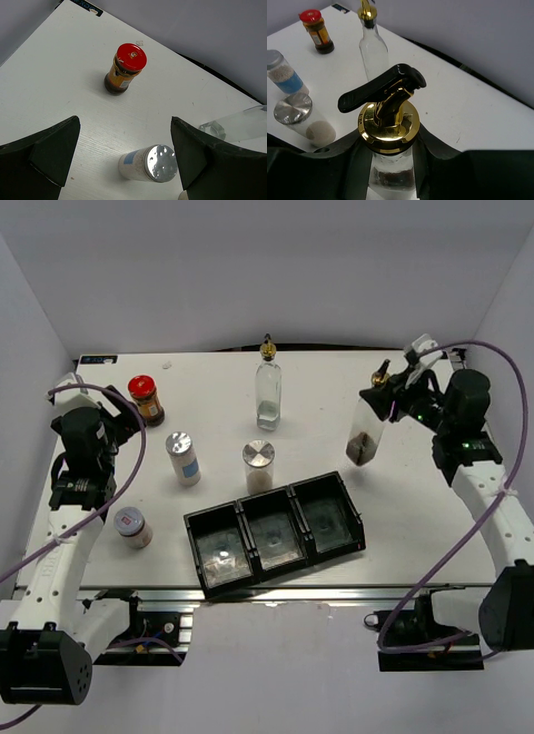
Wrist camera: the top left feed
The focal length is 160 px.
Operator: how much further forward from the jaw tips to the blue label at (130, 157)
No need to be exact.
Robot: 4 cm
